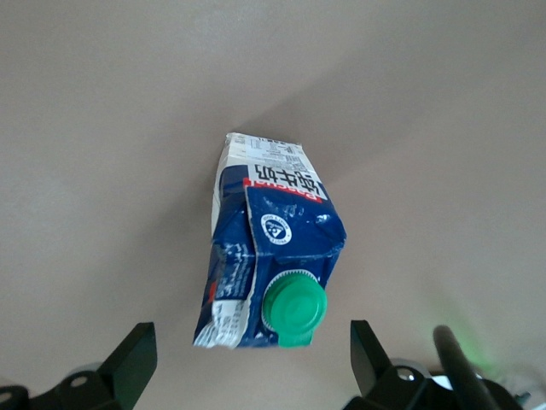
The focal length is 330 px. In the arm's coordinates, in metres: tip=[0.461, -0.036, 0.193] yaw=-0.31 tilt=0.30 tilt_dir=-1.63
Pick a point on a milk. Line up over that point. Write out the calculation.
Milk: pixel (273, 248)
Going straight down, the gripper lands at: (253, 326)
Error right in the picture ≈ 0.011 m
Error up in the picture ≈ 0.041 m
Picture right, in the arm's axes = (cos(yaw), sin(yaw)) = (cos(-0.31), sin(-0.31)) = (0.952, -0.305)
Picture up, in the arm's axes = (-sin(yaw), cos(yaw)) = (0.305, 0.952)
Move = error right × picture right + error up × picture up = 0.011 × (0.952, -0.305) + 0.041 × (0.305, 0.952) = (0.023, 0.036) m
New position = tip + move = (0.461, -0.036) + (0.023, 0.036) = (0.484, 0.000) m
Distance to move = √(0.023² + 0.036²) = 0.043 m
Lined up before the move (within 0.02 m)? 0.043 ≥ 0.02, so no
